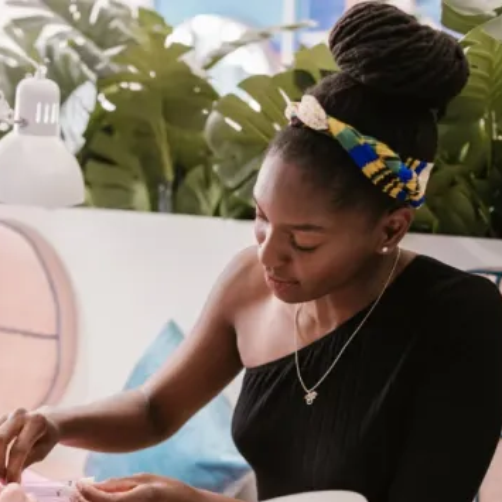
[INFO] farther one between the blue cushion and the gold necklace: The blue cushion.
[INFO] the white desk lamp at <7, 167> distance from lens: 2.18 metres.
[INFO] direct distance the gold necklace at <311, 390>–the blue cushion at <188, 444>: 0.57 metres.
